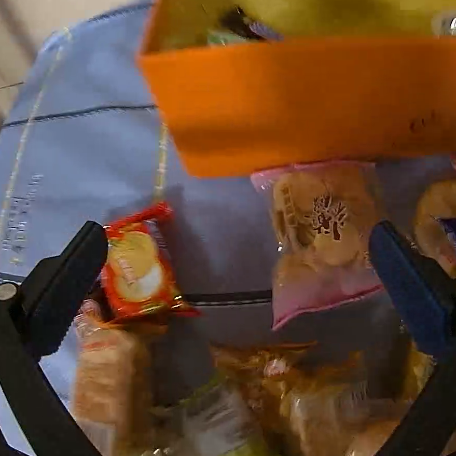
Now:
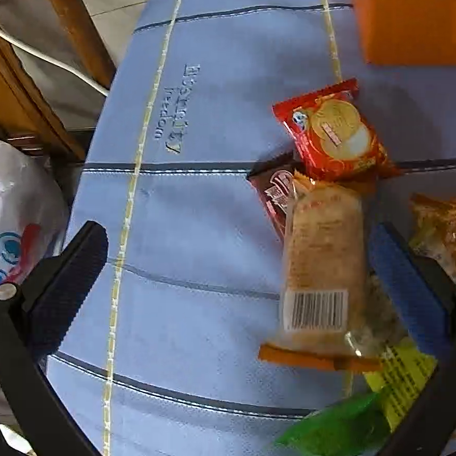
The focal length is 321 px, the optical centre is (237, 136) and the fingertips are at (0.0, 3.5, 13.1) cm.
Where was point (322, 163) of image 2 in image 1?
[116, 301]
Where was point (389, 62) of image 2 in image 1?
[216, 174]
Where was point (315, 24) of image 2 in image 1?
[151, 128]
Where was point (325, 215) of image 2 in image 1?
[104, 356]
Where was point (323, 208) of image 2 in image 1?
[104, 350]
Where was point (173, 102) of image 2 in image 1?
[18, 213]
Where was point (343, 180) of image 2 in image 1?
[132, 321]
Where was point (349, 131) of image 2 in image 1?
[144, 269]
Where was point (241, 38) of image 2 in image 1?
[81, 145]
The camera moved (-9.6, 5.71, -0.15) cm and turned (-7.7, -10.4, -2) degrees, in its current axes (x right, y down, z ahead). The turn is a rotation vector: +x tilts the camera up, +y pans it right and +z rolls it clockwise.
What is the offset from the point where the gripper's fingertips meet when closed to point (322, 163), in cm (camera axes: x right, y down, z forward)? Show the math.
In image 1: (116, 301)
Lens distortion: too large to triangulate
Estimated depth ~ 18.9 cm
Right of the camera ~ 5.2 cm
Down from the camera ~ 1.6 cm
From the fingertips = (right, down, depth) - fingertips = (5.2, 1.6, 18.9) - (0.0, 3.5, 13.1) = (5.2, -1.9, 5.8) cm
Is that point where the fingertips would close? no
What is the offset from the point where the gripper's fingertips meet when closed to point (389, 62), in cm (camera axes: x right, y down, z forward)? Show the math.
In image 1: (216, 174)
Lens distortion: too large to triangulate
Estimated depth ~ 23.6 cm
Right of the camera ~ 12.4 cm
Down from the camera ~ -6.1 cm
From the fingertips = (right, down, depth) - fingertips = (12.4, -6.1, 23.6) - (0.0, 3.5, 13.1) = (12.4, -9.6, 10.5) cm
Is that point where the fingertips would close? no
